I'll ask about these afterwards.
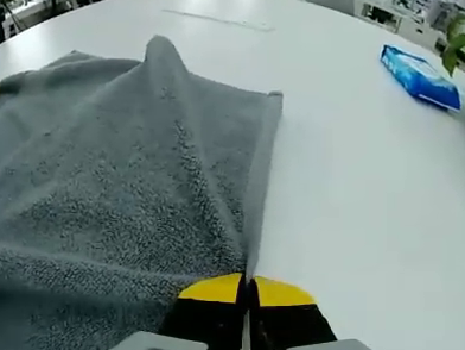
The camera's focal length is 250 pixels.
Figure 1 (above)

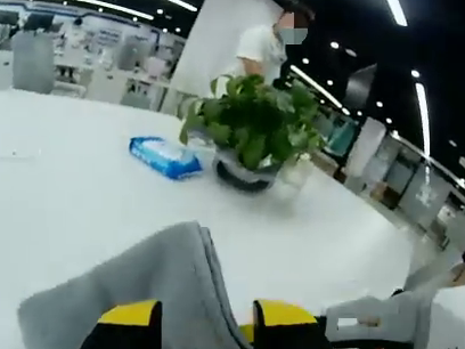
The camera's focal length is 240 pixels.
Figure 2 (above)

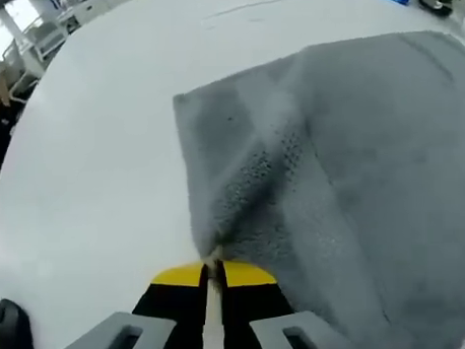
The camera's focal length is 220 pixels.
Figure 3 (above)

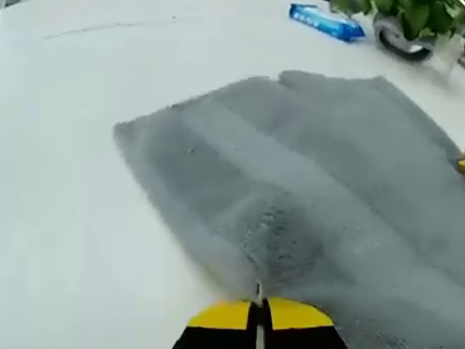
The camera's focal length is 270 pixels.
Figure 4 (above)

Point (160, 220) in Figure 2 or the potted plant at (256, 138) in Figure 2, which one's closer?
point (160, 220) in Figure 2
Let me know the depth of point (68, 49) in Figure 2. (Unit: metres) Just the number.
2.195
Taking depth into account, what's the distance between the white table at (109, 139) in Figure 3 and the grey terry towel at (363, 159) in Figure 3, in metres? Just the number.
0.239
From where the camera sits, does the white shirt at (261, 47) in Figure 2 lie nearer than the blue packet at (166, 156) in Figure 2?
Nope
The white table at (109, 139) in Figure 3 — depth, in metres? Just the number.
0.199
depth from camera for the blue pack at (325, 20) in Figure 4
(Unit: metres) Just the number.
0.490
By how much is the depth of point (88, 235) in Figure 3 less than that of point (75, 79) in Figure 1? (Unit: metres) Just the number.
0.051
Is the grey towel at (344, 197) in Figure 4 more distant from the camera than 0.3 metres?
Nope
